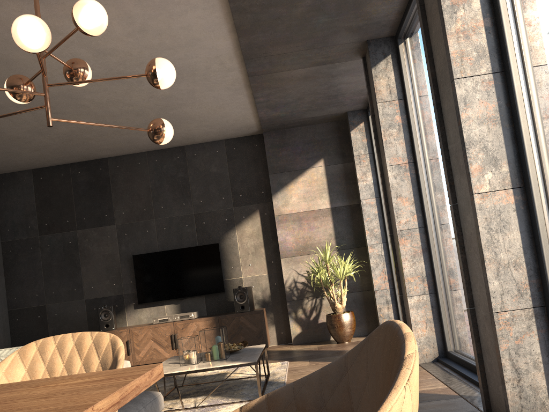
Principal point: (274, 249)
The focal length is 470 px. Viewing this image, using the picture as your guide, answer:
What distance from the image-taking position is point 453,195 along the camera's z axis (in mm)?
2724

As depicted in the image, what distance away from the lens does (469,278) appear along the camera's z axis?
269cm

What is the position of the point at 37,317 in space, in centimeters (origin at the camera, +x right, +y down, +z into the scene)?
(-347, 100, 693)

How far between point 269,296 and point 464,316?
3.44m

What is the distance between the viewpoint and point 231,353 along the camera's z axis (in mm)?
4257

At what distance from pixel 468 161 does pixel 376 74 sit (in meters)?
2.31

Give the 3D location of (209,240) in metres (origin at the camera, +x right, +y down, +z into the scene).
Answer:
(-0.94, -0.14, 6.86)

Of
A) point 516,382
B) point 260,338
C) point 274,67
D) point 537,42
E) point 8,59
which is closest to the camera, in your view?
point 537,42

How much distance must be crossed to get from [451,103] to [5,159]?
20.0 feet

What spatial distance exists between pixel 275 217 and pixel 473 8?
4373 millimetres

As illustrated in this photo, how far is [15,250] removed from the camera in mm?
7010

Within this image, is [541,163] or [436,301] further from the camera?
[436,301]

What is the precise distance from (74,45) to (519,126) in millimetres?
3440

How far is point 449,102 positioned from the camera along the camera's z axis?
262 centimetres

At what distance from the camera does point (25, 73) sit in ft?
14.0

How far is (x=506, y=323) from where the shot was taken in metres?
2.34

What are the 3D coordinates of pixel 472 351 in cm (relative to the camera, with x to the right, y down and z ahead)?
(151, 78, 362)

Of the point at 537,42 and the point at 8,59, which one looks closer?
the point at 537,42

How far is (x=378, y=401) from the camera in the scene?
2.04ft

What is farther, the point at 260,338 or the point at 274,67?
the point at 260,338

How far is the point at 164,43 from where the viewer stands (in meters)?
4.08

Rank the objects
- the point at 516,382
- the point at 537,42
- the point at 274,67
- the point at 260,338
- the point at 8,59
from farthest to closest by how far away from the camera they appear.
the point at 260,338 > the point at 274,67 > the point at 8,59 > the point at 516,382 > the point at 537,42

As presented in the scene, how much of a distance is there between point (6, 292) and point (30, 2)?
16.1 feet
